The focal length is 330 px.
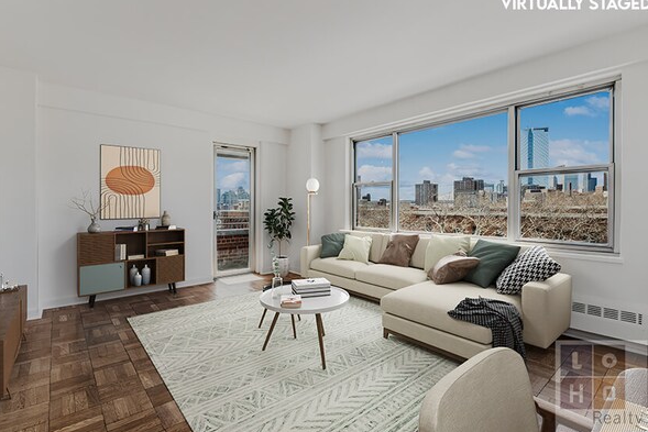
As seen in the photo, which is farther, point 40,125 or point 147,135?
point 147,135

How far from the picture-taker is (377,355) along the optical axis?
2718 millimetres

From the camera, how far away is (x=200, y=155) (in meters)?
5.05

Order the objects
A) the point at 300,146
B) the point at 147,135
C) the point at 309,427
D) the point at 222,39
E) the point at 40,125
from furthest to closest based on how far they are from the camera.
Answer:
the point at 300,146 > the point at 147,135 > the point at 40,125 > the point at 222,39 > the point at 309,427

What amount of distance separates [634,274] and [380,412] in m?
2.54

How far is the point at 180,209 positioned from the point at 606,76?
5197mm

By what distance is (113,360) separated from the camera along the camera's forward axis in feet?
8.53

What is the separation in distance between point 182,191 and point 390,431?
4.24m

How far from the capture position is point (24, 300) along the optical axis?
285 centimetres

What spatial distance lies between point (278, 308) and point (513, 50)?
3159 mm

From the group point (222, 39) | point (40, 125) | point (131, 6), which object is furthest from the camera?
point (40, 125)

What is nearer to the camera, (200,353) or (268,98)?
(200,353)

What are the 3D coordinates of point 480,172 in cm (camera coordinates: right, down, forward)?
(192, -55, 408)

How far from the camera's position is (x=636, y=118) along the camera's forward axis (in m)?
2.84

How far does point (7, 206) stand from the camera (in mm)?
3343

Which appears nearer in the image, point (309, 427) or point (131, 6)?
point (309, 427)

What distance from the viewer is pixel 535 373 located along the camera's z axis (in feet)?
8.12

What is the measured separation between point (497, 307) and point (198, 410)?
225 cm

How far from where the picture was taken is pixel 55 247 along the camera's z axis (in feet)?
12.8

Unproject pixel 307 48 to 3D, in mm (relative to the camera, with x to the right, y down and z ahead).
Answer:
(-157, -1555, 3003)

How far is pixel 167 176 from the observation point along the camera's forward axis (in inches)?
186

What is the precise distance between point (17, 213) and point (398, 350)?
4164 mm

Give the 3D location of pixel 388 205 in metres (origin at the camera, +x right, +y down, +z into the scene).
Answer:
(1.01, -0.18, 5.14)
